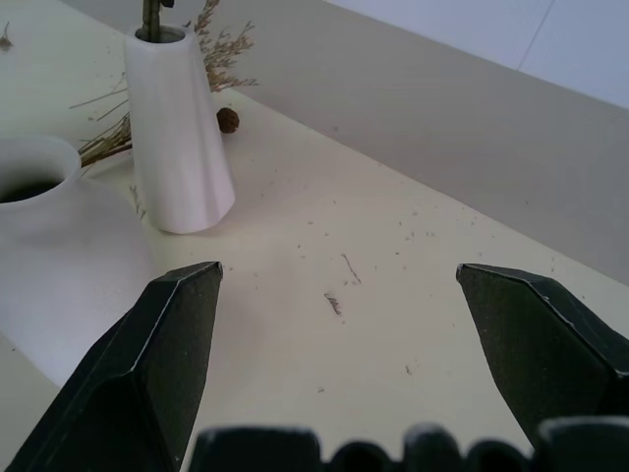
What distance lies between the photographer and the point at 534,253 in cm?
35.9

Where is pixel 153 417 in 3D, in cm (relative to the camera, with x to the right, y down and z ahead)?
(-2.5, 3.0, 6.2)

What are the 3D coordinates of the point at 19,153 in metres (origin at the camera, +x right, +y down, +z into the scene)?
(-0.128, -0.036, 0.169)

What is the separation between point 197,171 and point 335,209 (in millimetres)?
138

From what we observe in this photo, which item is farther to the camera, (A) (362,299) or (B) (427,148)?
(B) (427,148)

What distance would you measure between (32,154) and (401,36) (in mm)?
684

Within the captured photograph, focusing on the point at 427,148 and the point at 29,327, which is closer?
the point at 29,327

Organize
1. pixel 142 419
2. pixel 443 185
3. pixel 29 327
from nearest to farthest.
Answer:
pixel 142 419, pixel 29 327, pixel 443 185

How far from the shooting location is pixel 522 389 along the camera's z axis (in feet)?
0.252

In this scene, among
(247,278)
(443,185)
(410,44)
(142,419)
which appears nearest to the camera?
(142,419)

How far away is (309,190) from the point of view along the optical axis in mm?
384

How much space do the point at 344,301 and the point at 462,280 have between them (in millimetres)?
198

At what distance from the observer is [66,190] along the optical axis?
0.496ft

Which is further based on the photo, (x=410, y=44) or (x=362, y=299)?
(x=410, y=44)

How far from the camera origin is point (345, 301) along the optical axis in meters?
0.299

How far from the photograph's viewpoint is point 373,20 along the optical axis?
0.724 metres

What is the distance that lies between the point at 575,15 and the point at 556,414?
0.692 metres

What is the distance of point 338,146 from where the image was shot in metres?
0.442

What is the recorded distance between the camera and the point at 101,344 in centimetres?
6.3

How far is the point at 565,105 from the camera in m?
0.598

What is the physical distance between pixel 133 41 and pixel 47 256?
14.4 cm

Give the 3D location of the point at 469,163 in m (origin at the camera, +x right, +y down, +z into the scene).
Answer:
(0.186, -0.083, 0.449)

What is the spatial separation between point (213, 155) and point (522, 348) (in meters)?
0.257
